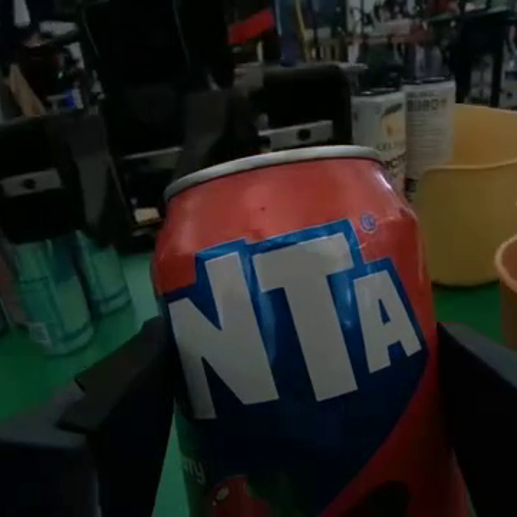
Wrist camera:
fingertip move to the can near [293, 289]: Left: 0.1 inches, then up: 0.9 inches, then back: 0.8 inches.
